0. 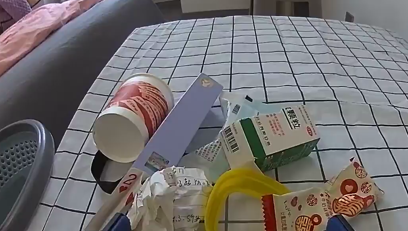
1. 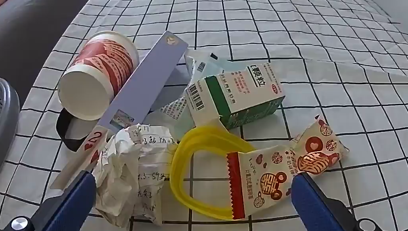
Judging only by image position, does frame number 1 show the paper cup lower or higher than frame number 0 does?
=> higher
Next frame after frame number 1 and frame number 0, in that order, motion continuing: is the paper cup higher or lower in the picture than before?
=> lower
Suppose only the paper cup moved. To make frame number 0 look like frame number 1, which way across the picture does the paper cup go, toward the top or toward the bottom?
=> toward the top
